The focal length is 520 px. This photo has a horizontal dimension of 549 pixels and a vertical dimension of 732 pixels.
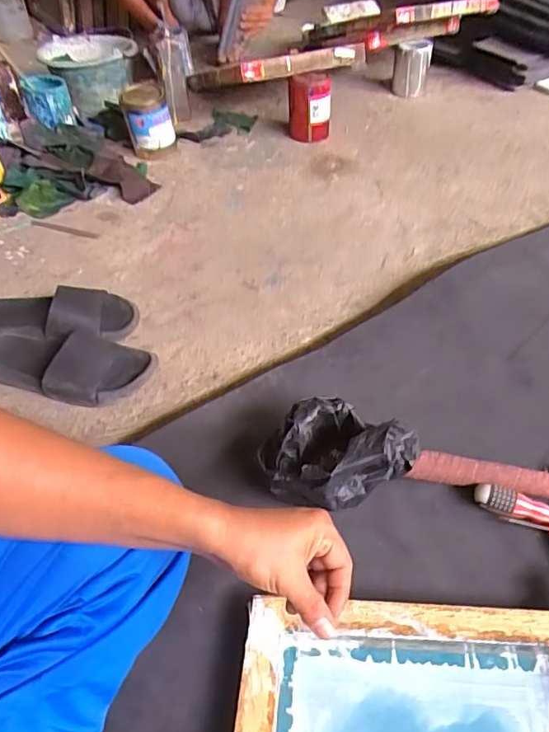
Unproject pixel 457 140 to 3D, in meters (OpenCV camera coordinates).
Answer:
(0.473, -0.572, 1.369)

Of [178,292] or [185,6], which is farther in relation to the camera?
[185,6]

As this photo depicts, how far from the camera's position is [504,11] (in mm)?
1394

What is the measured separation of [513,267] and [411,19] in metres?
0.820

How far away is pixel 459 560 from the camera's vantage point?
58.2cm

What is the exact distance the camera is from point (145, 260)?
1.067 meters

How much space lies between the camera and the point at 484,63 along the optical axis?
1.508 metres

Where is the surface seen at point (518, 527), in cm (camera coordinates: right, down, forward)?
(29.3, 19.5, 58.8)

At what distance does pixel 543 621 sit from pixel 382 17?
1.433 meters

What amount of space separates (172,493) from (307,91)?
47.39 inches

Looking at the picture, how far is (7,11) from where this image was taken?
5.348 ft

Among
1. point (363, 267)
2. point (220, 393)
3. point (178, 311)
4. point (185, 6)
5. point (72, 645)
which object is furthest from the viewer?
point (185, 6)

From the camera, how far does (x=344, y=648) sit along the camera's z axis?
20.21 inches

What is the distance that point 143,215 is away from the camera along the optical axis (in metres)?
1.175

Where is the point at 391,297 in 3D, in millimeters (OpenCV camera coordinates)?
(216, -121, 959)

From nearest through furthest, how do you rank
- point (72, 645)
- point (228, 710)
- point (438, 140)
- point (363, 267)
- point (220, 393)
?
point (72, 645) < point (228, 710) < point (220, 393) < point (363, 267) < point (438, 140)

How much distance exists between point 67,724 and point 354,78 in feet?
5.738

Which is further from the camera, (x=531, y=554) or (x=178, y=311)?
(x=178, y=311)

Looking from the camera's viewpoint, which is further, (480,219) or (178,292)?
(480,219)

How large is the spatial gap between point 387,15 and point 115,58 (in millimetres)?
681

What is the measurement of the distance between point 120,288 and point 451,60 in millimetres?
1214

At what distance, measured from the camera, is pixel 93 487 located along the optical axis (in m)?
0.405

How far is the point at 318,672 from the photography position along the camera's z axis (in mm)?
499
